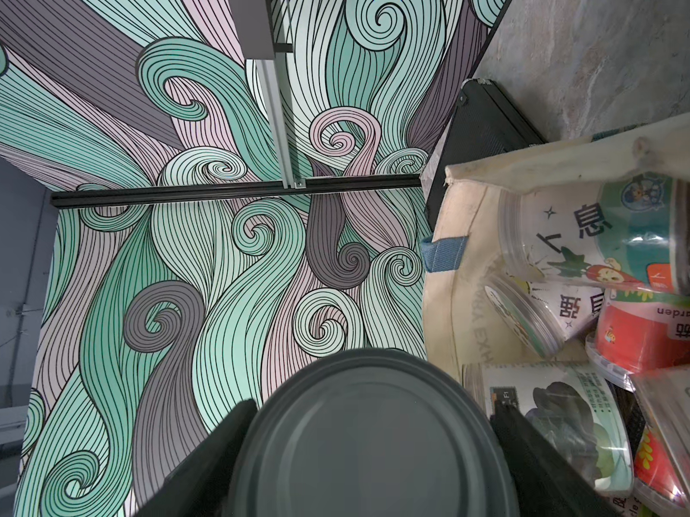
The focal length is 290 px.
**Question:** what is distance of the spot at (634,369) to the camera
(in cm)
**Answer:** 16.9

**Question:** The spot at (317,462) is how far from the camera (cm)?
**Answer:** 7.2

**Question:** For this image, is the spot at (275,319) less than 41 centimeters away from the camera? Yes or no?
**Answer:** no

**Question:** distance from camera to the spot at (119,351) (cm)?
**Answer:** 73.9

